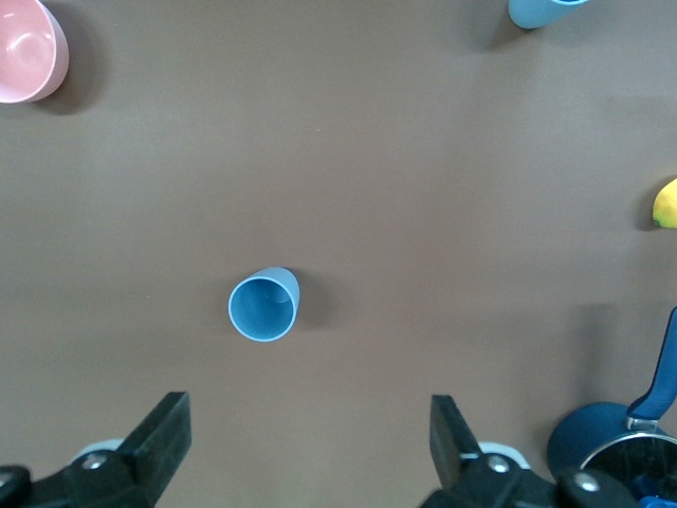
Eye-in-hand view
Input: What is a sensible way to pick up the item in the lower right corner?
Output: Grip its handle and keep it level
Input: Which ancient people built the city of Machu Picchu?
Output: The Inca
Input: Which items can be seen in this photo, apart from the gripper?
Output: There are two light blue cups, a pink bowl, a dark blue pan and part of a yellow lemon-like object.
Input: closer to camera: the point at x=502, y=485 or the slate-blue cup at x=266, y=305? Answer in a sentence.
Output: Comparing how far the point at x=502, y=485 and the slate-blue cup at x=266, y=305 are from the camera, the nearer is the point at x=502, y=485.
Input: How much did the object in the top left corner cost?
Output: Can't tell from the photo
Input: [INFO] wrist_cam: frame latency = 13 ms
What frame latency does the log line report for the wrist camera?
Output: The reported frame latency is 13 ms.
